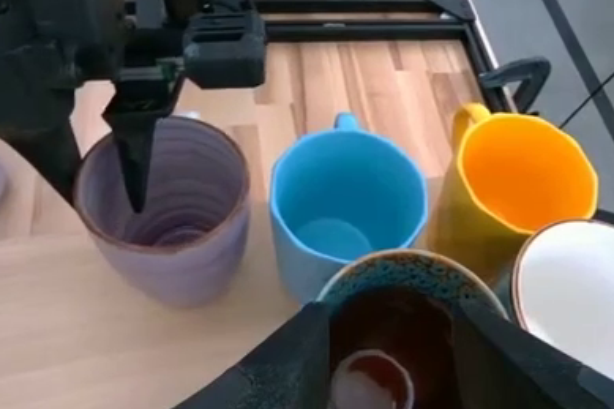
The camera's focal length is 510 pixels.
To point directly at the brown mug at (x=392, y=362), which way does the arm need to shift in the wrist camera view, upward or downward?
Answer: down
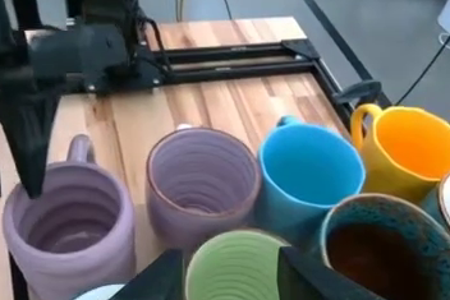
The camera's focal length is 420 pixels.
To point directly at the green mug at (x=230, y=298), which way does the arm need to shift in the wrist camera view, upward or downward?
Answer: down
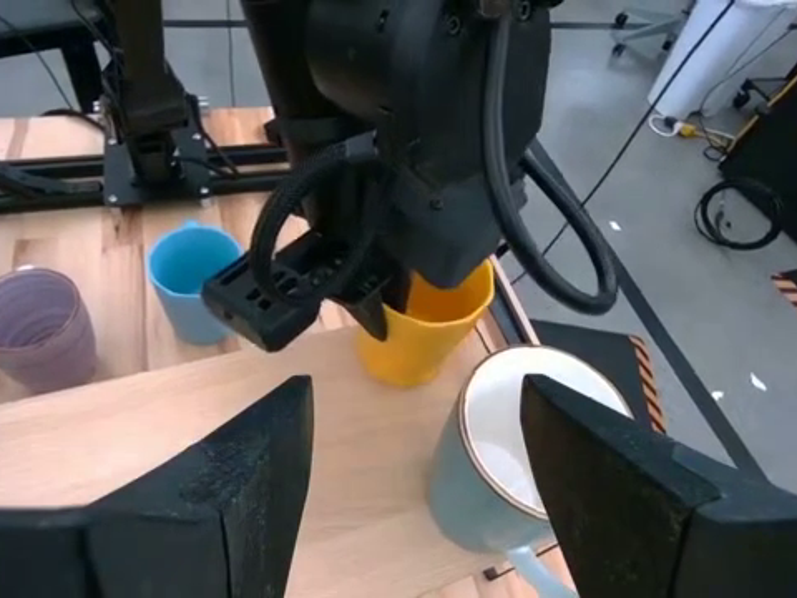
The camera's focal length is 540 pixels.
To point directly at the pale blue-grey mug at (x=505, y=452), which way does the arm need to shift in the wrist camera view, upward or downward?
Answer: down
